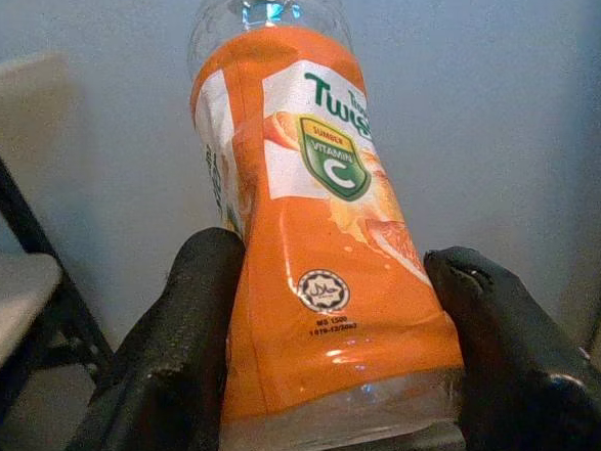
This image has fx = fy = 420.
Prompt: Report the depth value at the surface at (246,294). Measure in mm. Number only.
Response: 72

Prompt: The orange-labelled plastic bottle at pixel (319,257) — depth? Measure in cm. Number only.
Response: 7.2

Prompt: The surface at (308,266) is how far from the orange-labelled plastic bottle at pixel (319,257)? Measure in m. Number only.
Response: 0.003

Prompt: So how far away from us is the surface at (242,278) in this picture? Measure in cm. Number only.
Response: 7.6

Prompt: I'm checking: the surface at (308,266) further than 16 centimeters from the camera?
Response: no

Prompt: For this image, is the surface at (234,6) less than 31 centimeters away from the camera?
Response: yes

